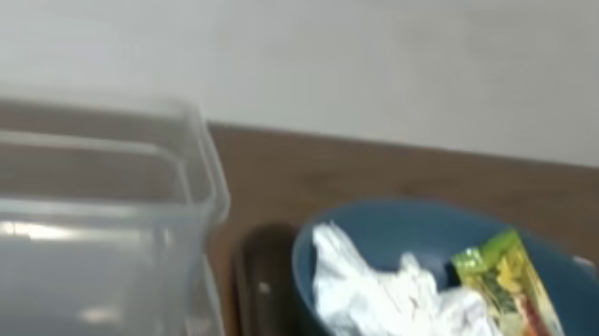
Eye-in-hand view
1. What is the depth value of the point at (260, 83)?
60.7 centimeters.
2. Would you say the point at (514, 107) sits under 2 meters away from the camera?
Yep.
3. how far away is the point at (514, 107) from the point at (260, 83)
26.7 centimeters.
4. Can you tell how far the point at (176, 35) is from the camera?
57.2 centimeters.
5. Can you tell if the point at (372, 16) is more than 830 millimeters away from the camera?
Nope.
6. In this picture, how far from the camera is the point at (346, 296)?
35.9 centimeters.
